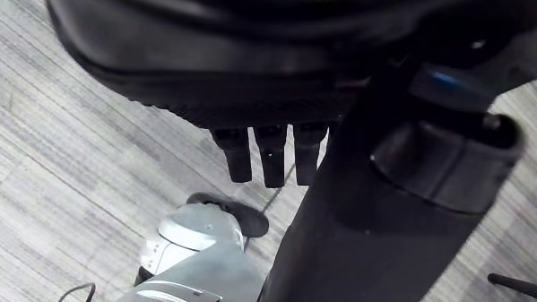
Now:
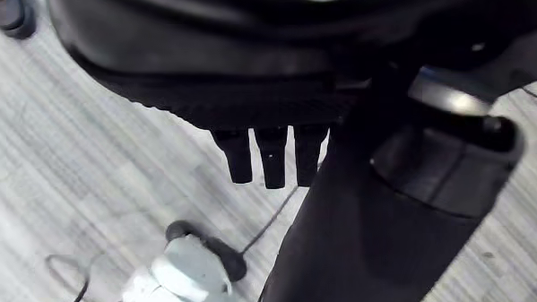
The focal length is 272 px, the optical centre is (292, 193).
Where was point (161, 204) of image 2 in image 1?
[175, 183]
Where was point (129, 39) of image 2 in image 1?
on the gripper
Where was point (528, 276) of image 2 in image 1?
[512, 202]
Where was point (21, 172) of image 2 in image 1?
[23, 169]
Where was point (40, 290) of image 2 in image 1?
[69, 283]
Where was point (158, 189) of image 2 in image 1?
[168, 168]
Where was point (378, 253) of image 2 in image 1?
on the gripper
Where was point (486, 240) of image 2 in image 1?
hidden
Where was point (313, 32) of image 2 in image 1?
on the gripper
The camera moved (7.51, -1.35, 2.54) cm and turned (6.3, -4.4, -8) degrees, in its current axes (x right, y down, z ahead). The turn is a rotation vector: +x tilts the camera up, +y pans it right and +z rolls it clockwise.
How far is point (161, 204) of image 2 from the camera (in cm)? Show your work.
Match in image 1: (175, 183)
Lens distortion: small
Corrected for the turn = (175, 183) rotated by (-6.3, 4.4, 8) degrees = (199, 198)
Shift in x = 199 - 161 = 38 px
Pixels from centre = 199 - 292 = -93 px
Depth = (focal length * move right - pixels from centre * move ahead) / shift = (272 * 7.51 - (-93) * 2.54) / 38 = (2042.72 - (-236.22)) / 38 = 2278.94 / 38 = 60.0 cm
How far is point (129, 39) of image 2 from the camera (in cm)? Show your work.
Match in image 1: it moves with the camera, so can't triangulate
Estimated depth ~ 4.7 cm
